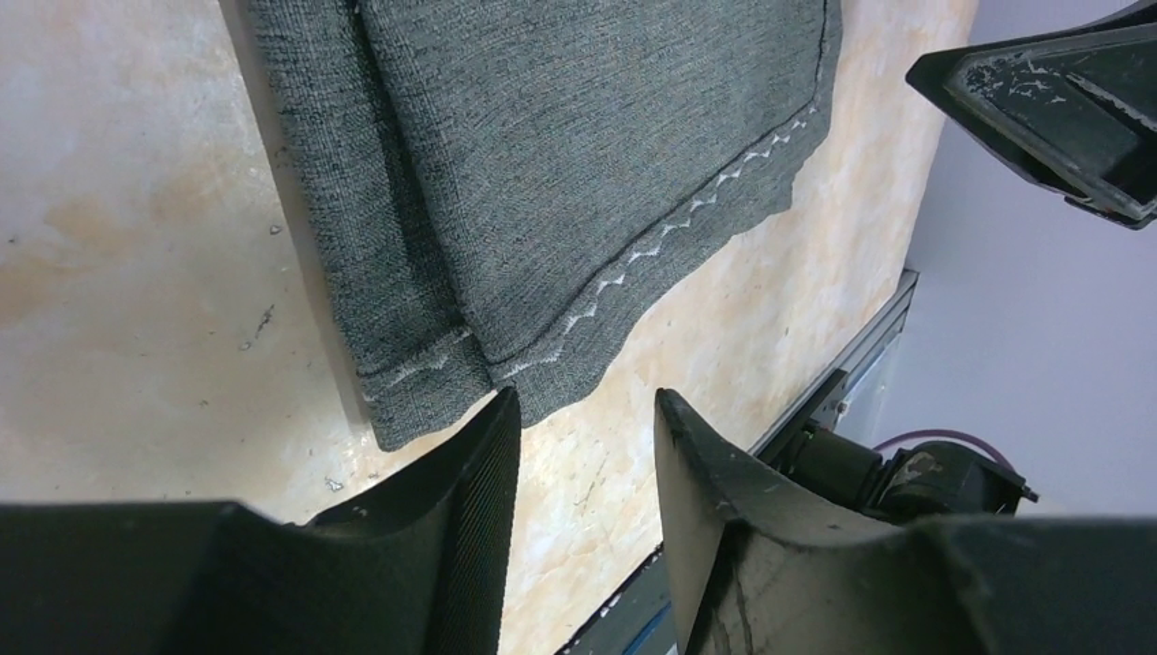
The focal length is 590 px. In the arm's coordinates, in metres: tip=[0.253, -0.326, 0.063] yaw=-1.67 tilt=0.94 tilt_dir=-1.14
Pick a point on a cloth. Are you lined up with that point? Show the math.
Cloth: pixel (543, 143)
Where the gripper would land, going straight down: (486, 355)
Offset right in the image ~ 0.030 m
Offset up in the image ~ 0.055 m
Image right, in the arm's axes = (cos(yaw), sin(yaw)) = (cos(-1.67), sin(-1.67)) = (-0.099, -0.995)
Image up, in the arm's axes = (-sin(yaw), cos(yaw)) = (0.995, -0.099)
Move = offset right * image right + offset up * image up = 0.030 * (-0.099, -0.995) + 0.055 * (0.995, -0.099) = (0.052, -0.035) m
Goal = tip + move = (0.253, -0.326) + (0.052, -0.035) = (0.305, -0.361) m
Length of the move = sqrt(0.052**2 + (-0.035)**2) = 0.063 m
Lined up (within 0.02 m)? 0.063 >= 0.02, so no
